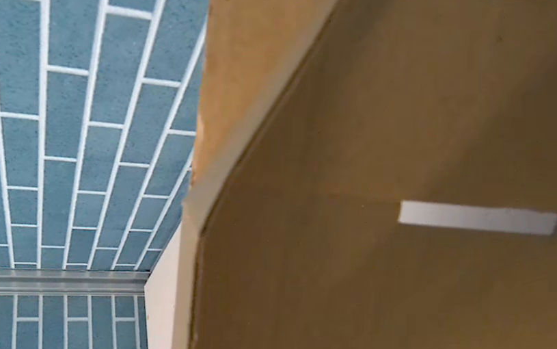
nearer item, pixel (134, 18) vs pixel (46, 181): Pixel (134, 18).
depth at pixel (59, 171): 0.497m.
pixel (134, 18) to pixel (46, 181) straight line: 0.237m.
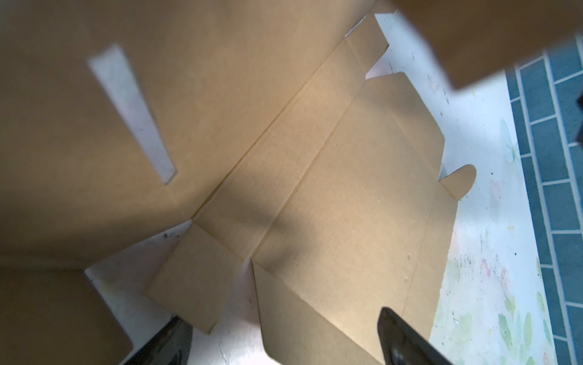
nearer item, pixel (525, 103) vs pixel (308, 80): Pixel (308, 80).
depth at pixel (513, 165): 0.387m.
pixel (419, 69) to pixel (383, 75) straight line: 0.085m.
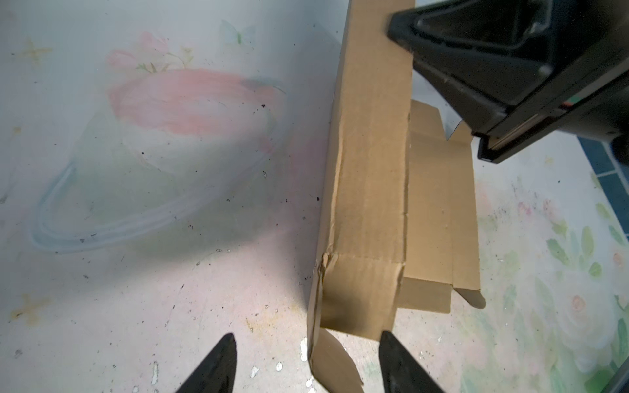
nearer item, pixel (428, 77) vs pixel (159, 325): Pixel (428, 77).
depth at pixel (283, 244): 0.238m.
pixel (283, 244) to pixel (272, 215) straight line: 0.032m.
